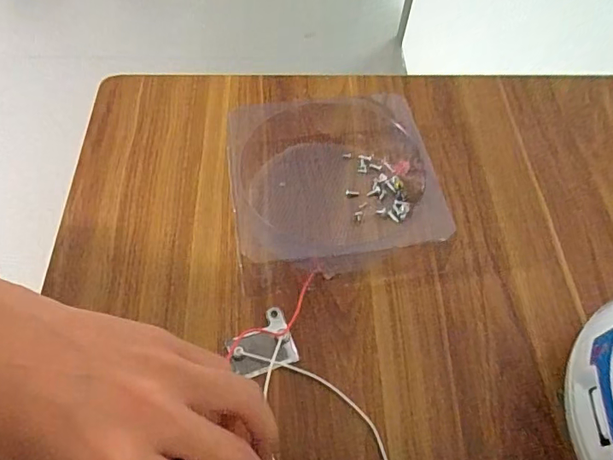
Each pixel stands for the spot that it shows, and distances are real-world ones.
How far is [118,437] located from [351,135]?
1.153 feet

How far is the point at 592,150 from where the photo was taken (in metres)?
0.47

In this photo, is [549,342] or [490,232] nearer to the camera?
[549,342]

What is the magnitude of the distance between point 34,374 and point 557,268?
0.38 meters

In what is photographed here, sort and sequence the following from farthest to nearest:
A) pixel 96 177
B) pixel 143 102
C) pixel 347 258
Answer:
pixel 143 102
pixel 96 177
pixel 347 258

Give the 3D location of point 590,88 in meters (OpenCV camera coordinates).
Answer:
(0.308, -0.153, 0.525)

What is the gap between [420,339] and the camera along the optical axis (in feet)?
1.21

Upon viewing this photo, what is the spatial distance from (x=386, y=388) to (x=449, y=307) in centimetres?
8.4

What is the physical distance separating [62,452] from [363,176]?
0.32 metres

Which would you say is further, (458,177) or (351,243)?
(458,177)

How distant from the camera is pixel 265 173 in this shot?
0.44 metres

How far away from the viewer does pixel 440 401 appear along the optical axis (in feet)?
1.14

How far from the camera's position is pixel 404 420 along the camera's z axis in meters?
0.34

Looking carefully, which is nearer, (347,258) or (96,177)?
(347,258)

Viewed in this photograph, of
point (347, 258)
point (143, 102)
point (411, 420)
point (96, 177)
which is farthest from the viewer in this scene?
point (143, 102)

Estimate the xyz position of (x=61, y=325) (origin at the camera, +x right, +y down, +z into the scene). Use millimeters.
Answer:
(-114, 45, 226)

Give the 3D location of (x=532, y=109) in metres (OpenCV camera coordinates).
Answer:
(0.229, -0.122, 0.490)

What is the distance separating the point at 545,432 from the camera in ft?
1.11

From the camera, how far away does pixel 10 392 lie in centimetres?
20.0

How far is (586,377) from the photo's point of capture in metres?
0.30

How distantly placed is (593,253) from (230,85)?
374 mm

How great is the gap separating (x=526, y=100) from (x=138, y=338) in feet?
1.46

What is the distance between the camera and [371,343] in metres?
0.37
